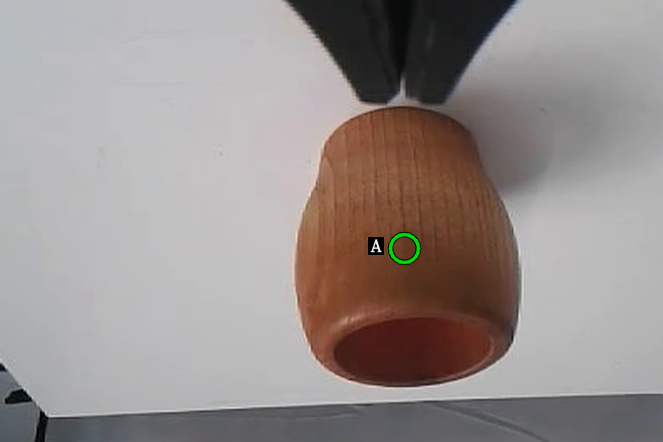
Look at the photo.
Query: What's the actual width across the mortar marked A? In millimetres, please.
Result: Looks like 99 millimetres.
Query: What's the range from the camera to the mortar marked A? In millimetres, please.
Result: Roughly 341 millimetres from the viewpoint.
